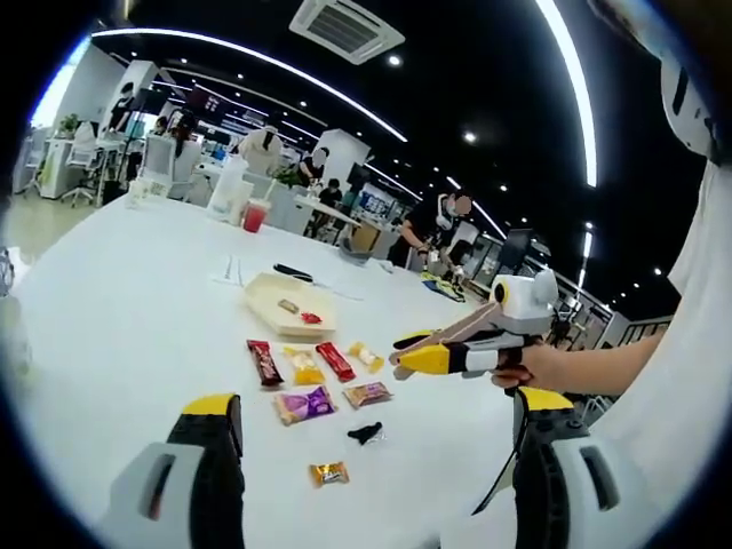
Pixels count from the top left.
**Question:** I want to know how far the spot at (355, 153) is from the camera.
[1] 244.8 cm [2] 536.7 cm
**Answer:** 2

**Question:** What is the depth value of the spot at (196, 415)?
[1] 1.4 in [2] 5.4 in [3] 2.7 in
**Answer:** 3

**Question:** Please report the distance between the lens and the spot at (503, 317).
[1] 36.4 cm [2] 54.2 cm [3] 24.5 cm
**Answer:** 3

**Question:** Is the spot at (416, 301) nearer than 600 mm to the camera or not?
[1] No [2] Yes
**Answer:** 1

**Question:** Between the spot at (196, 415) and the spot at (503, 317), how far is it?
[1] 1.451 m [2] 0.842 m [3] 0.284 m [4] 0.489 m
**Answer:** 3

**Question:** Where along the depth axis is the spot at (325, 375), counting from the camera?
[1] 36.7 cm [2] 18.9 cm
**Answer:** 1

